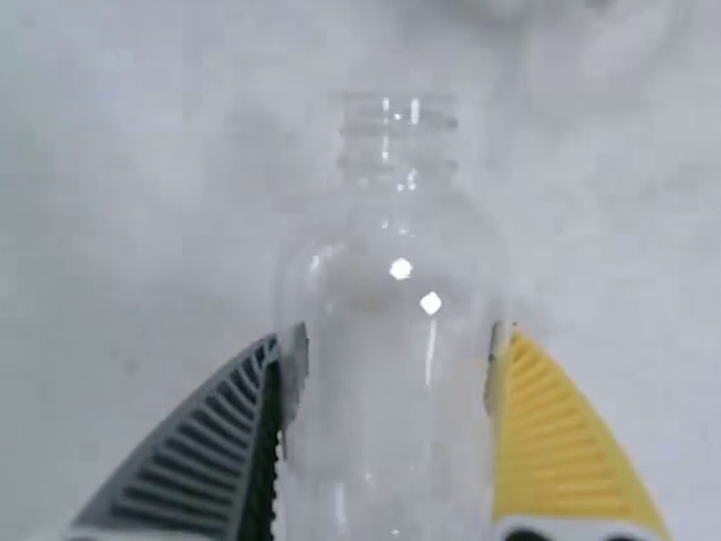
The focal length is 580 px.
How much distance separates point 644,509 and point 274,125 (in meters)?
0.120

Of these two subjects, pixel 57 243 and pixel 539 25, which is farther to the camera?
pixel 57 243

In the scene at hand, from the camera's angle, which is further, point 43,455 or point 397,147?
point 43,455

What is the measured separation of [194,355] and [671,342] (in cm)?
13.4

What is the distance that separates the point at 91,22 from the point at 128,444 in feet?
0.407

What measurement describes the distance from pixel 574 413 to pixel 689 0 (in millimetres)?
101

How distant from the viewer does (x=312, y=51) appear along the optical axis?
14.9cm

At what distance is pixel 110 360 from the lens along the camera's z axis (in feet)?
0.587

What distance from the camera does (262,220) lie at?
0.531ft

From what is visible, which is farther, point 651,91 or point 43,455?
point 43,455

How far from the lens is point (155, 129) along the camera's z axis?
0.159 metres

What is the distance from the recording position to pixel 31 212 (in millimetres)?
170

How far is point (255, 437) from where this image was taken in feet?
0.348

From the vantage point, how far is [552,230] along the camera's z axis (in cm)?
15.3

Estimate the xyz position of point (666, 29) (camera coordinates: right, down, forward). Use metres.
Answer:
(0.073, -0.058, 0.137)

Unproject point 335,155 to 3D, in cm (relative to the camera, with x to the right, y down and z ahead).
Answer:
(-0.7, -3.1, 15.5)

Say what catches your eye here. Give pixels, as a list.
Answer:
- clear bottle (394, 332)

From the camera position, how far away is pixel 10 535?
0.200 m
